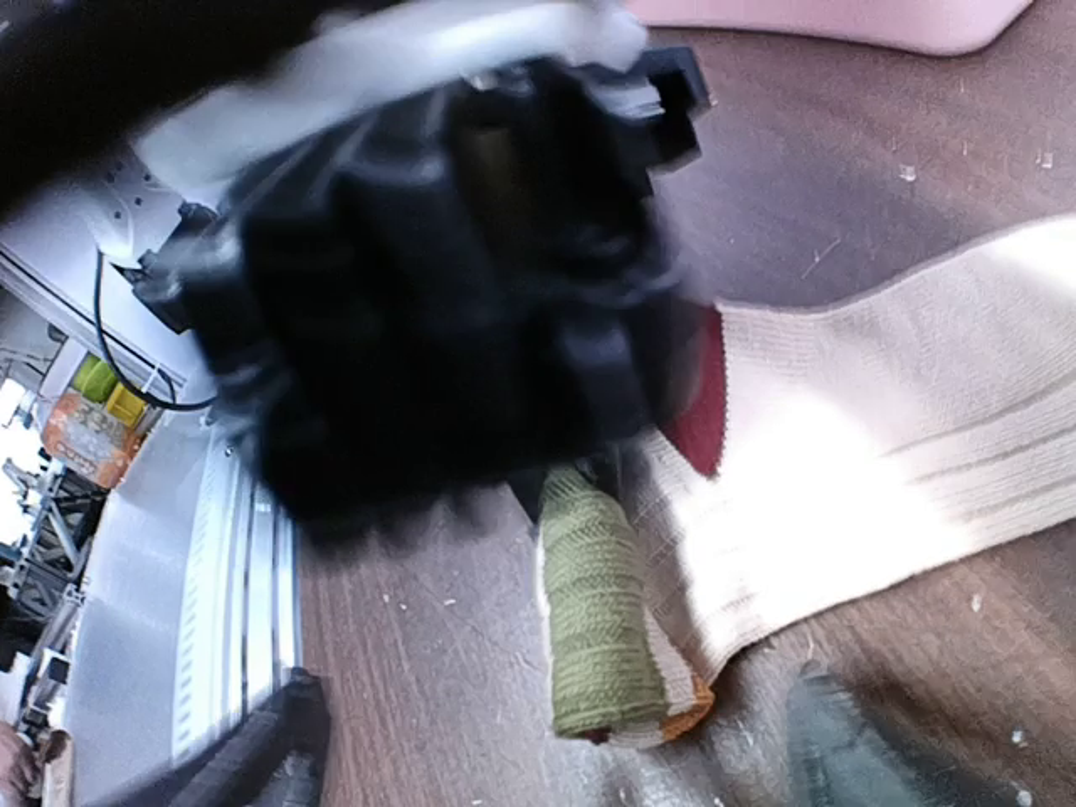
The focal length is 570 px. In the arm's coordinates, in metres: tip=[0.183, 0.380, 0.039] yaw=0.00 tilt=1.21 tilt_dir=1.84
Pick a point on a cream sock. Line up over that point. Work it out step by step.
Cream sock: pixel (901, 416)
Going straight down, the gripper lands at: (569, 708)
Gap right in the picture ≈ 0.075 m
Gap up in the picture ≈ 0.053 m
Picture right, in the arm's axes = (cos(yaw), sin(yaw)) = (cos(0.00), sin(0.00)) = (1.000, 0.000)
Picture up, in the arm's axes = (-sin(yaw), cos(yaw)) = (0.000, 1.000)
Move = gap right × picture right + gap up × picture up = 0.075 × (1.000, 0.000) + 0.053 × (0.000, 1.000) = (0.075, 0.053) m
New position = tip + move = (0.183, 0.380) + (0.075, 0.053) = (0.258, 0.433) m
Distance to move = √(0.075² + 0.053²) = 0.092 m
Already lined up (within 0.02 m)? 0.092 ≥ 0.02, so no
